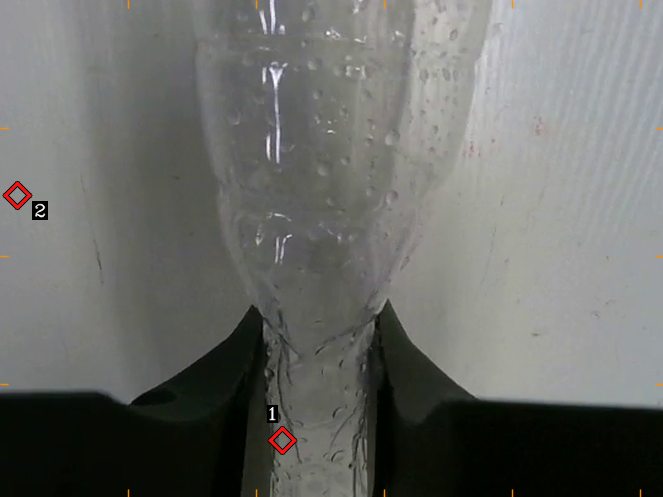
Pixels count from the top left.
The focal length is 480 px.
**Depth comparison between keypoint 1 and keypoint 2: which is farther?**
keypoint 2

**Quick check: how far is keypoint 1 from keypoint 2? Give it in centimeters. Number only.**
11.3

